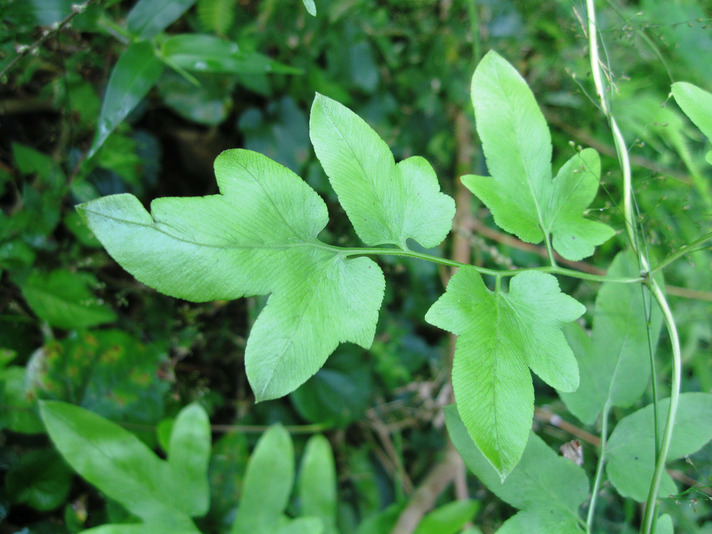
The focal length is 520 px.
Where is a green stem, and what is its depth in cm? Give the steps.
Pixel: (480, 271)
Edge pixels: (323, 245), (642, 279)
Size in the image = √((642 − 323)² + (279 − 245)²) = 321 px
Real size ≈ 6.6 cm
Distance from the camera = focal length × real size / size in the image = 520 × 6.6 / 321 = 10.7 cm
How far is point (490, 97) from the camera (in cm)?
11.4
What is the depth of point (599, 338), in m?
0.132
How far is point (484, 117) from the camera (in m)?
0.114
